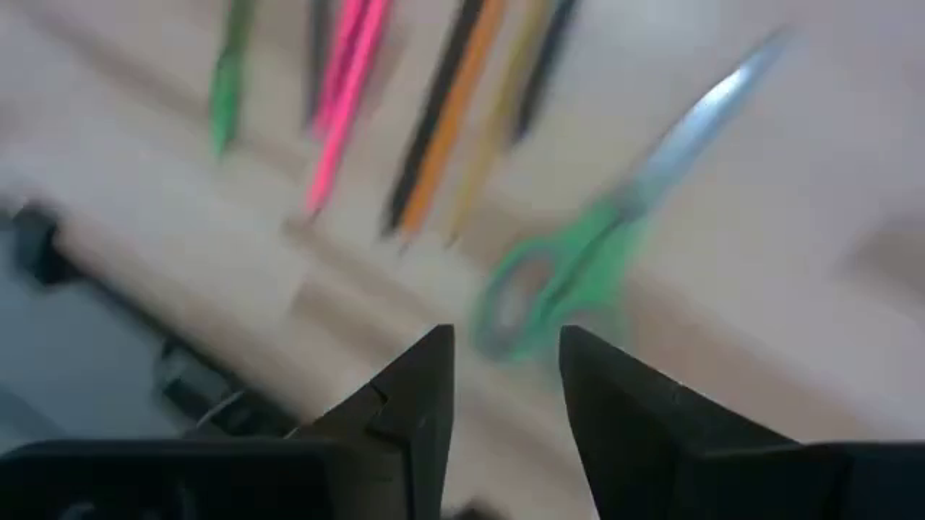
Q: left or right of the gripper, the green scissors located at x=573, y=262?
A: Should be right.
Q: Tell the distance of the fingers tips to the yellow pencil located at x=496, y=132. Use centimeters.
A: 14.9 centimeters, roughly.
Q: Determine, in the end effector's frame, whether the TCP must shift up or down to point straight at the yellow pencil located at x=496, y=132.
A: Move the gripper up.
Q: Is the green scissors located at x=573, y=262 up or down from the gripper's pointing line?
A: You'd move down.
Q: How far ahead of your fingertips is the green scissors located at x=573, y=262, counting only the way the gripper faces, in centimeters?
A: About 11.8 centimeters.
